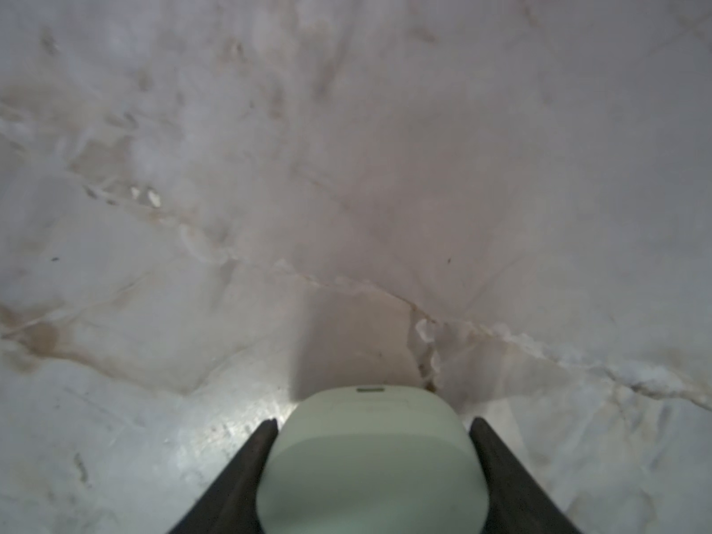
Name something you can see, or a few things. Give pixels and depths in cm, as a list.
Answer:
- pale mint charging case [371,462]: 7.2 cm

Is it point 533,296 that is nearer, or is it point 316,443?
point 316,443

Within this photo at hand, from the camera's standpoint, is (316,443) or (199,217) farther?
(199,217)

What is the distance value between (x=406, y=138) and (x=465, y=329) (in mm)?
60

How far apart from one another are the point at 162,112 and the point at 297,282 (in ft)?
0.20

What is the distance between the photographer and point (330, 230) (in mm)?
95

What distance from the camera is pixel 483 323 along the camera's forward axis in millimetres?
97

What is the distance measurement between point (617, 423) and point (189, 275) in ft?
0.51

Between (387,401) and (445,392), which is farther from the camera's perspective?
(445,392)

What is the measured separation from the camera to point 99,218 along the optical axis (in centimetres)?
9.9

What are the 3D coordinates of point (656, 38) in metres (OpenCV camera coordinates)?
(0.083, -0.059, 0.077)

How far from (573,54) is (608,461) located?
13.0cm

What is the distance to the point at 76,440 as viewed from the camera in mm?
118

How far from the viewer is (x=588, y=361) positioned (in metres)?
0.10

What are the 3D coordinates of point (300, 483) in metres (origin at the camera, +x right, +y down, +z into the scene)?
(-0.013, 0.049, 0.073)

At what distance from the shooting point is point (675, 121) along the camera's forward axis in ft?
0.27

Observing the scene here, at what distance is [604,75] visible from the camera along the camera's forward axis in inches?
3.14

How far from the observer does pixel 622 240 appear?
0.291 feet
